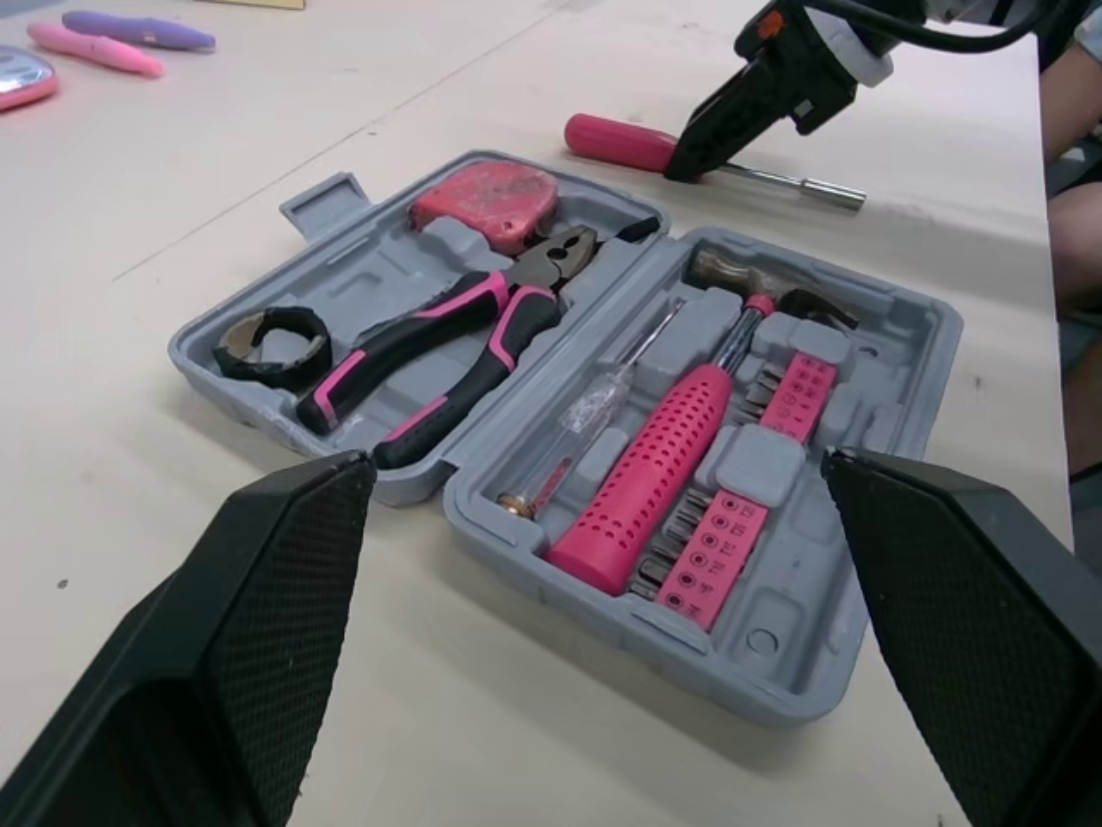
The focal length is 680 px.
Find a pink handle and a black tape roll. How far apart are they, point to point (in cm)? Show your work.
Pink handle: pixel (603, 547), depth ~ 18.2 cm
Black tape roll: pixel (297, 374), depth ~ 23.2 cm
Offset across the image ~ 11.3 cm
Depth offset = 23.2 - 18.2 = 5.0 cm
Distance = sqrt(offset across the image**2 + depth offset**2) = sqrt(11.3**2 + 5.0**2) = 12.4 cm
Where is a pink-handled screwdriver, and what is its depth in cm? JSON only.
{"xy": [598, 138], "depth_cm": 38.0}
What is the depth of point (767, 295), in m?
0.274
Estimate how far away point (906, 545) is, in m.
0.080
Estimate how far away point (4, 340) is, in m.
0.266
